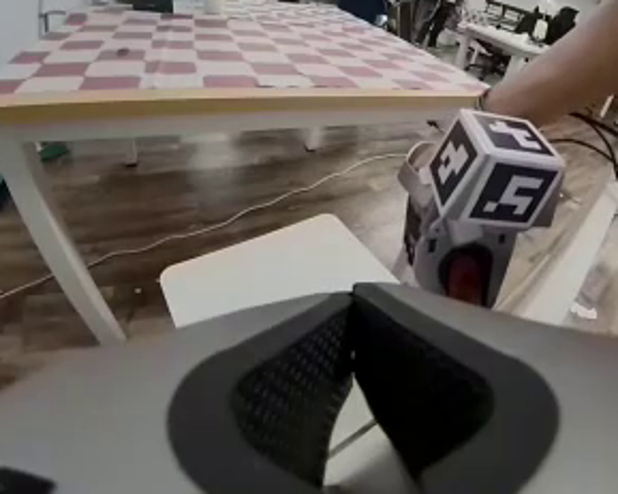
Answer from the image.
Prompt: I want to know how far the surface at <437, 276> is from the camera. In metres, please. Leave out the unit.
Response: 0.29

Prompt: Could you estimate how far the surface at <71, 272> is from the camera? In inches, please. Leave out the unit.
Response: 24

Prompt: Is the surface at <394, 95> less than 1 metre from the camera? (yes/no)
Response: yes

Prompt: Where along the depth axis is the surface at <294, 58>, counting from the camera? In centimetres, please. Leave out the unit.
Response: 54

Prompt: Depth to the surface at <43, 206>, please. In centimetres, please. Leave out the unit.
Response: 47

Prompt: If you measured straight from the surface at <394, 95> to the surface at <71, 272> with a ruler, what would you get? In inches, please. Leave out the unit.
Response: 28

